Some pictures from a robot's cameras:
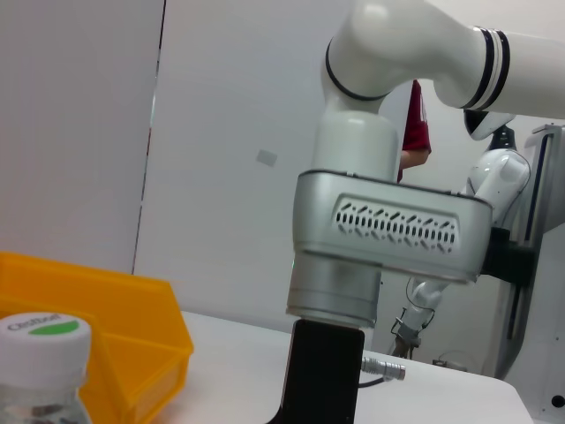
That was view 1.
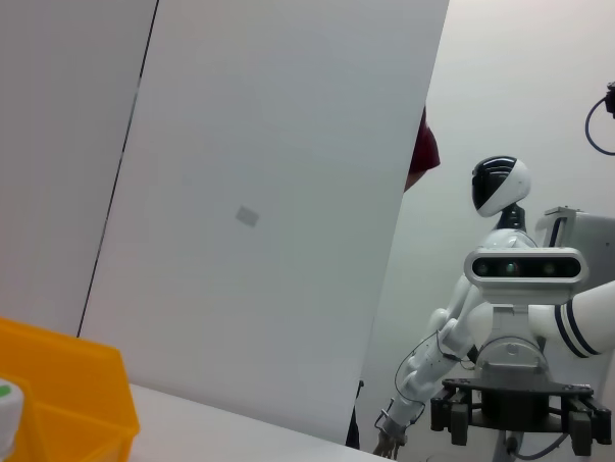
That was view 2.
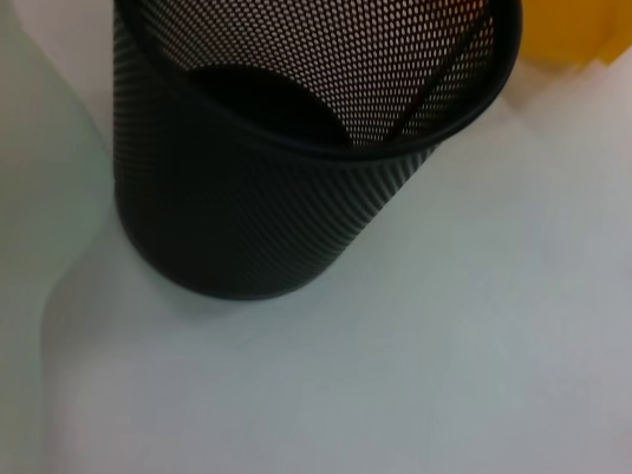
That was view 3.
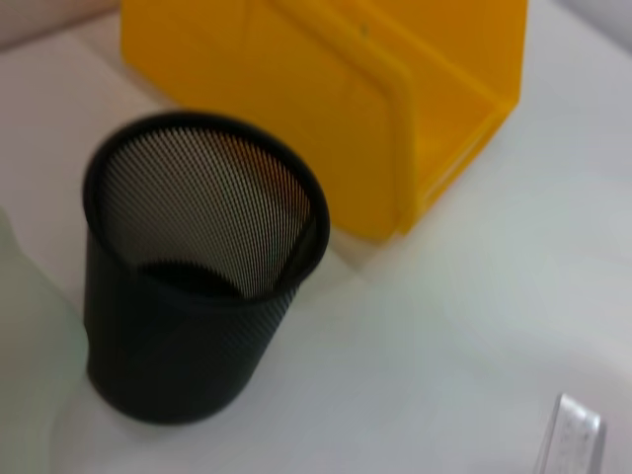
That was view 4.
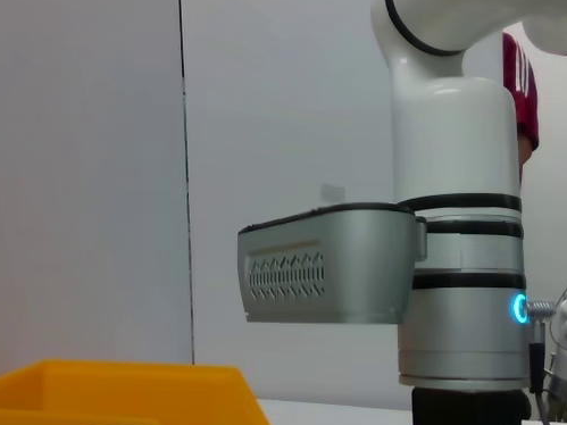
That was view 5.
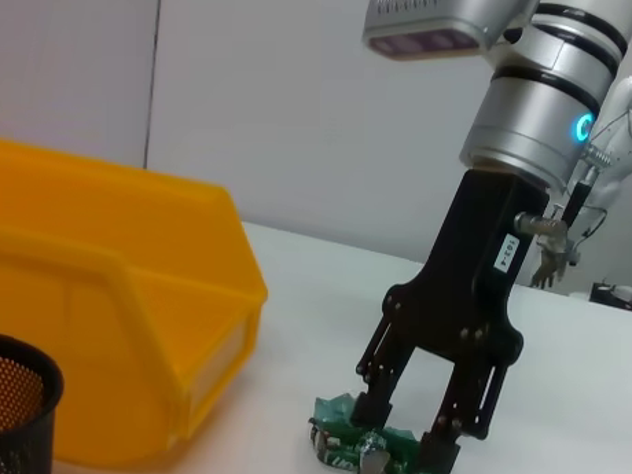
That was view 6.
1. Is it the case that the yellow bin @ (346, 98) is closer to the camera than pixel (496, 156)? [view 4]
Yep.
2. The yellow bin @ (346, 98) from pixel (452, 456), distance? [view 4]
~0.173 m.
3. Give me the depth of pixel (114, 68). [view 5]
~0.776 m.
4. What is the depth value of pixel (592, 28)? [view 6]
~0.424 m.
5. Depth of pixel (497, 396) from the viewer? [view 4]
~0.305 m.
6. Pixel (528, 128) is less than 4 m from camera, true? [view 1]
Yep.
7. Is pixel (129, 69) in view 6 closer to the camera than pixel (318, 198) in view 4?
Nope.
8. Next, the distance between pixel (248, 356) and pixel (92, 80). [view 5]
~0.400 m.
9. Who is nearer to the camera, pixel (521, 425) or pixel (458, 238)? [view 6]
Pixel (458, 238).
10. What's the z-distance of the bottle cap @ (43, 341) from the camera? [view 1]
~0.178 m.
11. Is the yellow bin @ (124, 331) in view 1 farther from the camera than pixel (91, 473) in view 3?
Yep.
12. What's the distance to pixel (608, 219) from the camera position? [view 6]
~2.256 m.
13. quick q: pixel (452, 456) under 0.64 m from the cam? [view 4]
Yep.
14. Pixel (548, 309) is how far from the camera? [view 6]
~0.730 m.
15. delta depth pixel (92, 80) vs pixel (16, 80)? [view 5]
~0.107 m.
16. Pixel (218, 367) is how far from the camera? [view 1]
~0.650 m.
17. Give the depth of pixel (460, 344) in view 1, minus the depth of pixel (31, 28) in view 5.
1.618 m.
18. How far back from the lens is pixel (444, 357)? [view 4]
~0.309 m.
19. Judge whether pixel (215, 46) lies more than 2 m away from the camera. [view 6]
Nope.
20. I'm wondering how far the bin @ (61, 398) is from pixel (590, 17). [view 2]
~2.583 m.
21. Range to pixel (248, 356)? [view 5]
~0.903 m.
